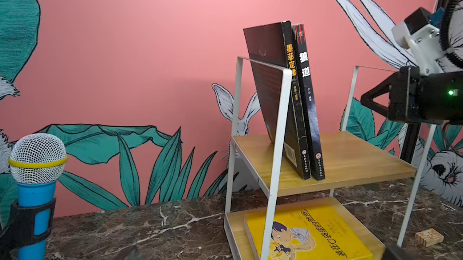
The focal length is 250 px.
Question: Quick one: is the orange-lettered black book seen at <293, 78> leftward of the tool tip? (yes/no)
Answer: No

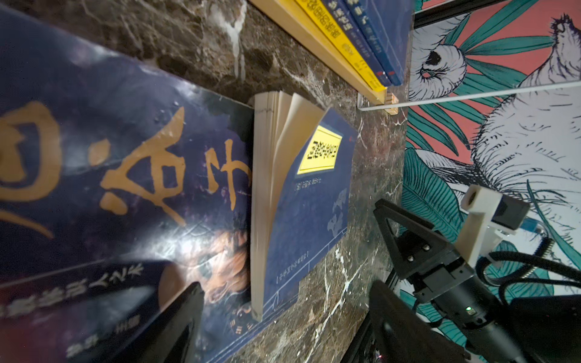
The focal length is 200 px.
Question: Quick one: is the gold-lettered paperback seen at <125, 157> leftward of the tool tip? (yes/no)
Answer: Yes

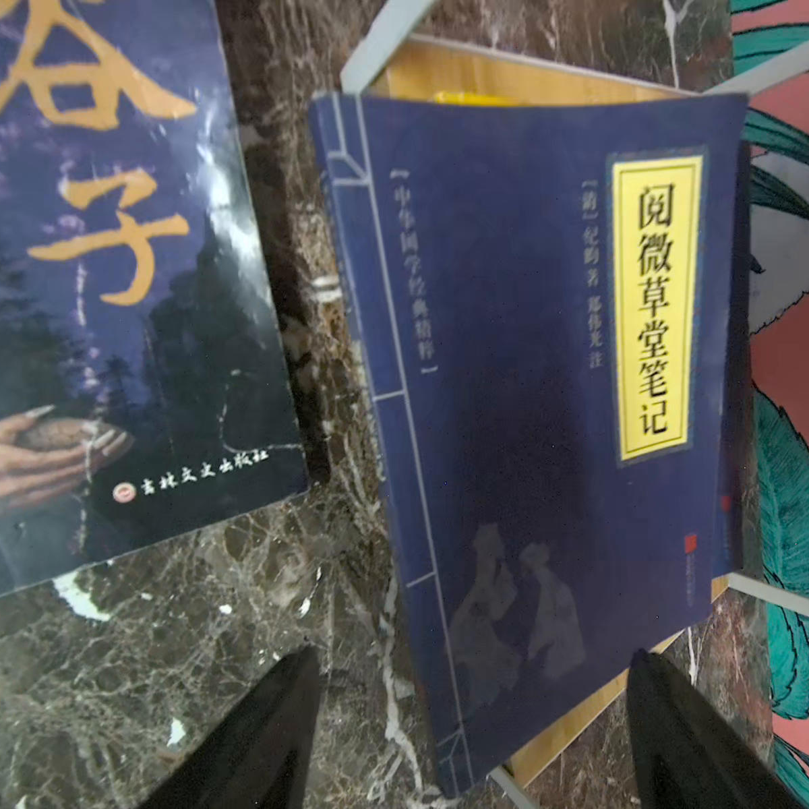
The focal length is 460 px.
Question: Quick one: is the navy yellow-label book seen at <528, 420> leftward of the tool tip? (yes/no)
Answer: No

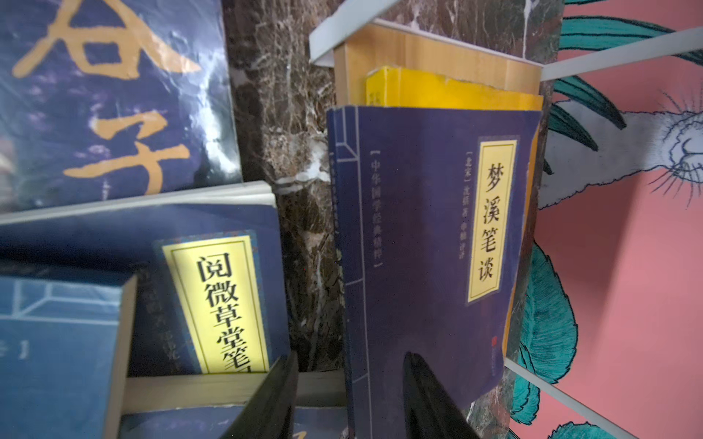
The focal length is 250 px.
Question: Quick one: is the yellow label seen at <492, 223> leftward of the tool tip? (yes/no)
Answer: No

